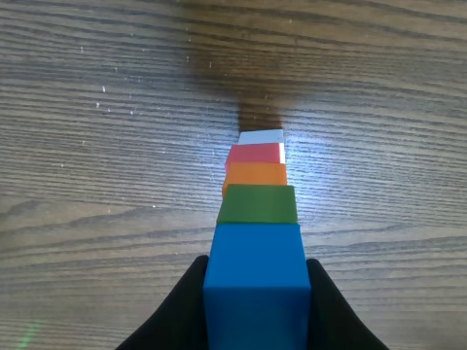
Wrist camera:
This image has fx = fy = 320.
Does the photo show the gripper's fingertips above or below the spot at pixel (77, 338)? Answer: Above
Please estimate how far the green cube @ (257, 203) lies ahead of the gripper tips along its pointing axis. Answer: Around 1.9 centimeters
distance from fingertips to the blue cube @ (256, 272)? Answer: Around 2.0 centimeters
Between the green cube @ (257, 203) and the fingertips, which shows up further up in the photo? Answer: The green cube @ (257, 203)
